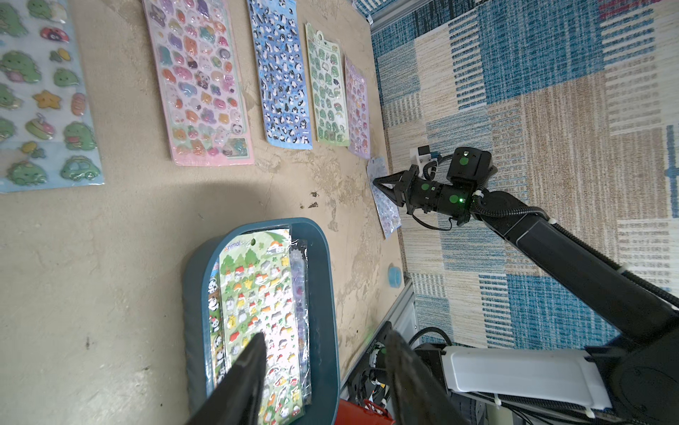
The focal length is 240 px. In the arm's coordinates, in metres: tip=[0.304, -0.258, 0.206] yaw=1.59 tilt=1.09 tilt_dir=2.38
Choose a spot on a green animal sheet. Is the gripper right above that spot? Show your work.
Green animal sheet: pixel (257, 294)
Where the gripper would land: (154, 299)
Offset right in the picture ~ 0.094 m
Offset up in the picture ~ -0.005 m, ignoring height (the point only appears above the landing spot because of the viewpoint)
Picture right, in the arm's axes = (cos(yaw), sin(yaw)) = (cos(1.59), sin(1.59)) = (-0.019, 1.000)
Picture up, in the arm's axes = (-sin(yaw), cos(yaw)) = (-1.000, -0.019)
Move = offset right * picture right + offset up * picture up = 0.094 * (-0.019, 1.000) + (-0.005) * (-1.000, -0.019) = (0.003, 0.094) m
New position = tip + move = (0.304, -0.258) + (0.003, 0.094) = (0.307, -0.164) m
Distance to move = sqrt(0.003**2 + 0.094**2) = 0.094 m
Lined up (within 0.02 m)? 0.094 >= 0.02, so no
